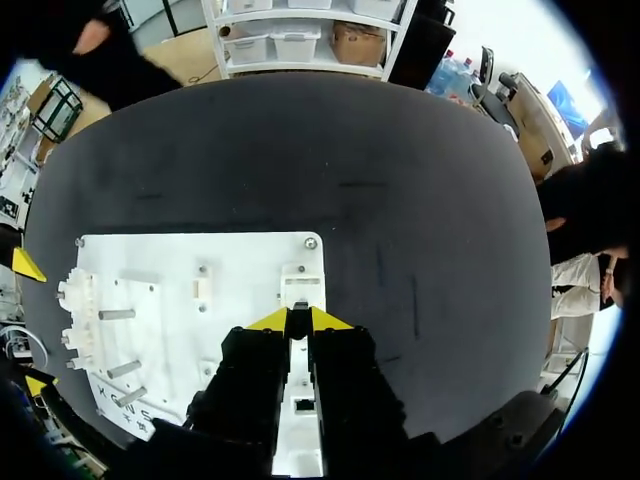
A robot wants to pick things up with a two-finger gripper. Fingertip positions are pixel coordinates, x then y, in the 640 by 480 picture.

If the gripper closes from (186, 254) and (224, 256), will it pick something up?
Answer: No

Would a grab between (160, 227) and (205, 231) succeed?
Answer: No

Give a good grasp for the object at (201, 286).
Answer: [[184, 286], [222, 290]]

